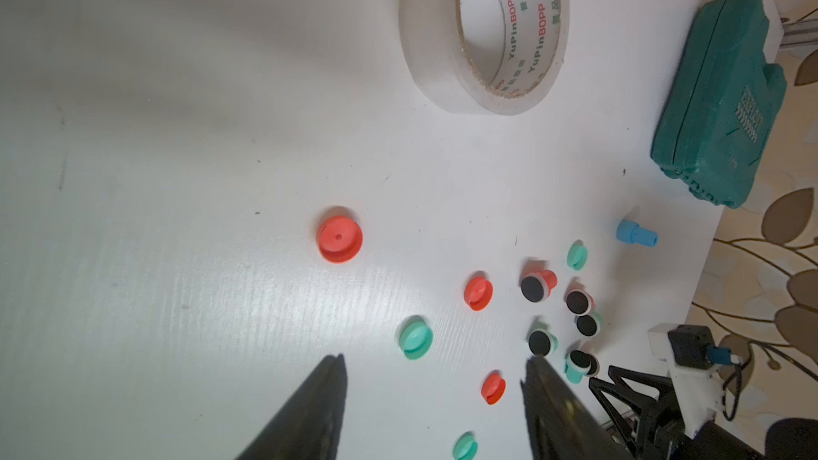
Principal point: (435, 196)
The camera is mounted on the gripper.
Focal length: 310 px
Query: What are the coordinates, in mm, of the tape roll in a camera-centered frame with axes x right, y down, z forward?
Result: 62, -96, 208
